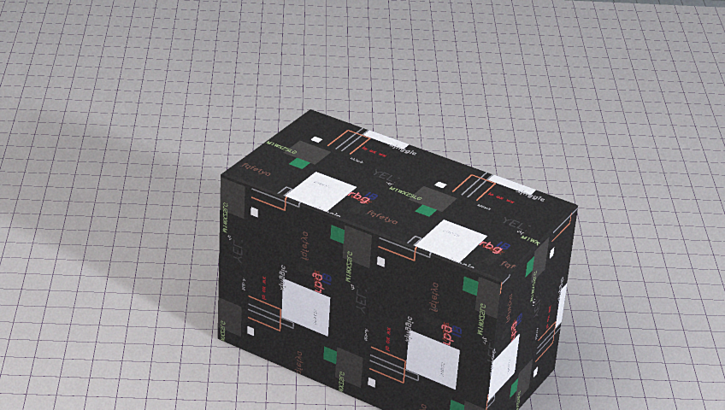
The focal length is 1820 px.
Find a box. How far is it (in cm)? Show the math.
Location: (391, 269)
Endpoints: (220, 214), (559, 335)
Apparent size = sqrt((559 - 220)^2 + (335 - 214)^2) = 360 px
Physical size ≈ 14.6 cm
Depth = focal length * physical size / apparent size = 1820 * 14.6 / 360 = 73.8 cm
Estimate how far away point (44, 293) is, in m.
0.78
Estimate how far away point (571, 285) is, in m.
0.81
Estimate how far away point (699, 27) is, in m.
1.04
